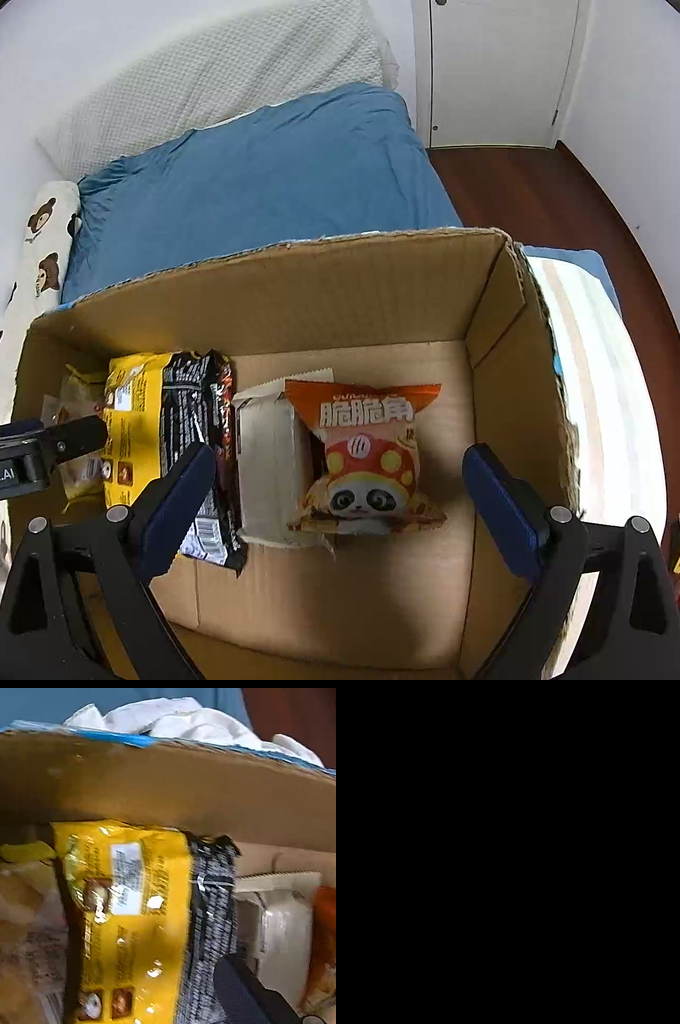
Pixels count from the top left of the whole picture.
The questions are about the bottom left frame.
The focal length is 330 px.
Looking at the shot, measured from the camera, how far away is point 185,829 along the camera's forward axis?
0.185m

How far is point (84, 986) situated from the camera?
0.454ft

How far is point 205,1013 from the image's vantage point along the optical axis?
6.80 inches

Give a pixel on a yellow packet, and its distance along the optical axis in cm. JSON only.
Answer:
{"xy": [123, 927], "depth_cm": 15.1}

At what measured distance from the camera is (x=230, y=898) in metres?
0.177

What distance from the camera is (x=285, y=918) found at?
0.196 metres

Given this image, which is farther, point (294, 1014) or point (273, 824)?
point (273, 824)

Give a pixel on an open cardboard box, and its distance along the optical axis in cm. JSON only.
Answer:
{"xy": [165, 764], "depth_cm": 11.2}

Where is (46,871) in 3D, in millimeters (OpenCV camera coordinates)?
(-48, 6, 121)

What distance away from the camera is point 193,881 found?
171 mm

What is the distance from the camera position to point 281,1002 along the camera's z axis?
87 millimetres

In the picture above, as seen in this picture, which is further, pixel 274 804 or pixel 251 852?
pixel 251 852

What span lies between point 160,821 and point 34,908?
80 mm

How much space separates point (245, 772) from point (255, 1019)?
86 mm

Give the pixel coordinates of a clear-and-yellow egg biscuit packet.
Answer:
(12, 943)

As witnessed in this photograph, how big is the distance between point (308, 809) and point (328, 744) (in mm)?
1637

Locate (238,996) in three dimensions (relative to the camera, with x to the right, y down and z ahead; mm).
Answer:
(25, 44, 97)

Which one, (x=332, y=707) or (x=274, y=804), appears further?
(x=332, y=707)

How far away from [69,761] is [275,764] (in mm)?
76

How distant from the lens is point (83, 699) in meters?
0.567
